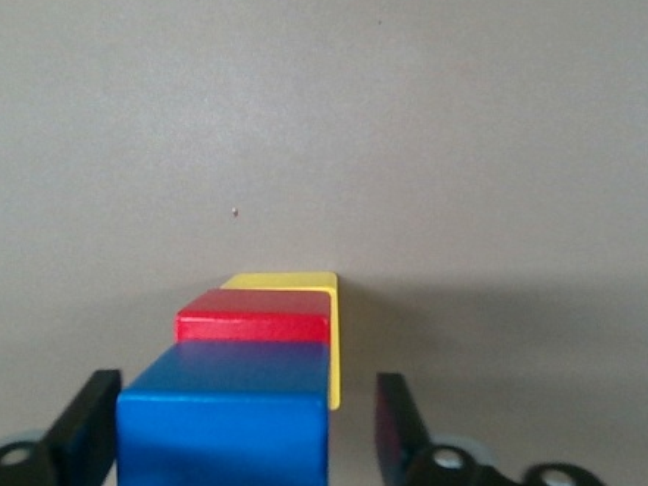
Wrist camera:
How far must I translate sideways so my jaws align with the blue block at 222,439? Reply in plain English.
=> 0.2 inches left or so.
